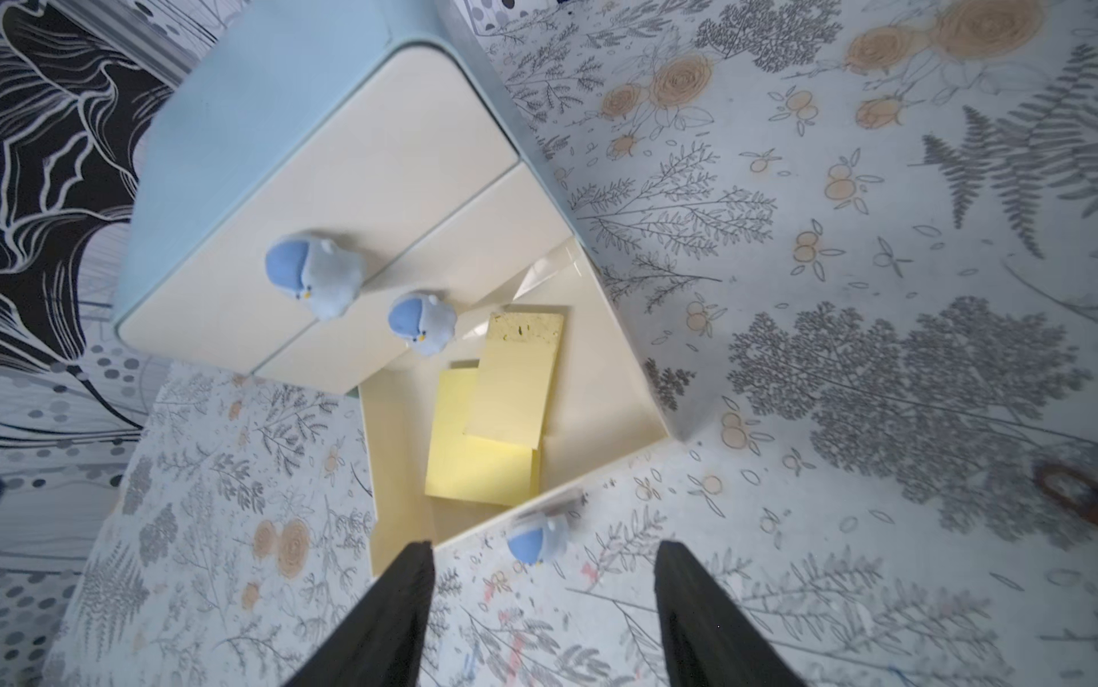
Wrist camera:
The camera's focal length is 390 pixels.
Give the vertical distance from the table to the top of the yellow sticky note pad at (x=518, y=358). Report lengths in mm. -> 17 millimeters
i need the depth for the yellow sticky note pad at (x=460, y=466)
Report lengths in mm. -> 241 millimeters
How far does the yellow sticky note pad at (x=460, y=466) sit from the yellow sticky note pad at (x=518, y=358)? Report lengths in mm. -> 73 millimeters
